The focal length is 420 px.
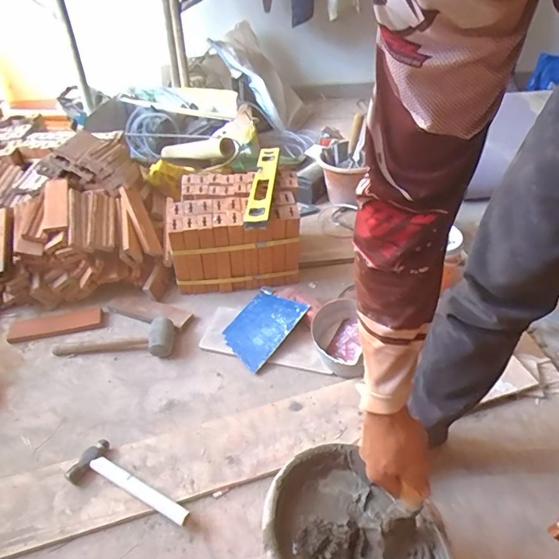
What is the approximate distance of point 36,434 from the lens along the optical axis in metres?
0.89

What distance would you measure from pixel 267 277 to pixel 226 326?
0.19 metres

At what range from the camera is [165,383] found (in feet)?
3.21

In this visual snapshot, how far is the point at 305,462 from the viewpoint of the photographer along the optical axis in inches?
26.19

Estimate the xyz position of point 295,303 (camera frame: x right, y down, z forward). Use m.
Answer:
(0.042, 0.062, 1.095)

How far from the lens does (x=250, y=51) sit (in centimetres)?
201.8

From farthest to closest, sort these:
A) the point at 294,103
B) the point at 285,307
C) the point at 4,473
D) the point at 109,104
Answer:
the point at 294,103 > the point at 109,104 > the point at 285,307 > the point at 4,473

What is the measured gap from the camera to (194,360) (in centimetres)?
102.8

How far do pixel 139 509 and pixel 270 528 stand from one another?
1.012ft

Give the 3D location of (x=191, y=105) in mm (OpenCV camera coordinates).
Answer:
(-390, -767, 1863)

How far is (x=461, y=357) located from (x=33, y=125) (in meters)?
1.63

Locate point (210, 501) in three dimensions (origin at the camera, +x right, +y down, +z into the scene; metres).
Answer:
(-0.127, 0.406, 0.773)

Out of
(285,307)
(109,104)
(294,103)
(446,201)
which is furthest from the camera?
(294,103)

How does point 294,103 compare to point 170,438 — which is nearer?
point 170,438

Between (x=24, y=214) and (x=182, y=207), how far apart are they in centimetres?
44.3

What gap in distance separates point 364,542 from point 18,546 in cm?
58.0

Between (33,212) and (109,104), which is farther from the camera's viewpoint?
(109,104)

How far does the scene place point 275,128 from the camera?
1.96 meters

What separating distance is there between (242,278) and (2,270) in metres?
0.60

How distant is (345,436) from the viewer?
2.803 feet

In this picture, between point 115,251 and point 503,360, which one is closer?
point 503,360

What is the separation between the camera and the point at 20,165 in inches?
54.60

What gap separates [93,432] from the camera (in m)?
0.88
